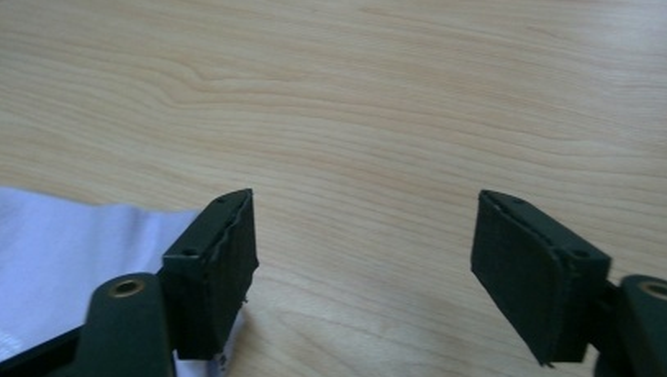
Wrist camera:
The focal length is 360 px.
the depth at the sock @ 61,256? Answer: 15.9 cm
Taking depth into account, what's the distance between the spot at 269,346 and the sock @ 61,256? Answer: 10.6 cm
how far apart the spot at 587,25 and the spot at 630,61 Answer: 4.0 cm
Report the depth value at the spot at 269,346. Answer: 13.0 cm
